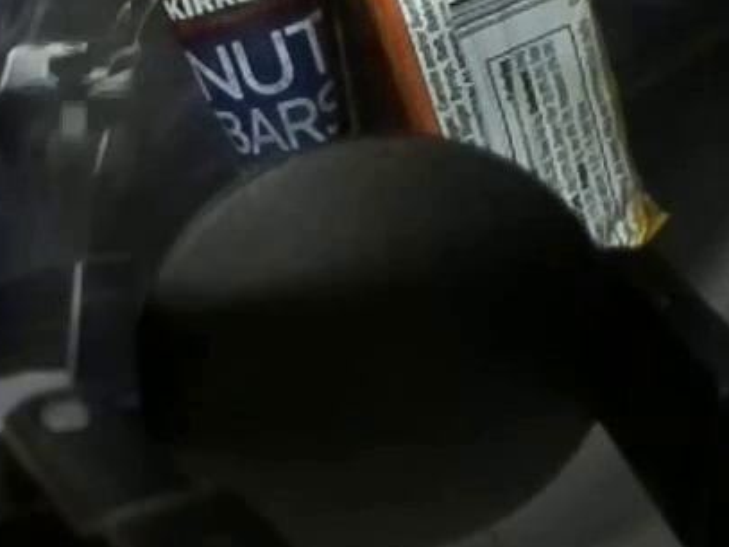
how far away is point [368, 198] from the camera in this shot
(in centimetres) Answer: 15.7 cm.
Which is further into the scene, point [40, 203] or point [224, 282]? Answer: Point [40, 203].
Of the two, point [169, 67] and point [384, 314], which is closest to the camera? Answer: Point [384, 314].
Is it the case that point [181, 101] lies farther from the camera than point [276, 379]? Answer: Yes.
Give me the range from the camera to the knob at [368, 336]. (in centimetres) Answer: 16.0 cm.
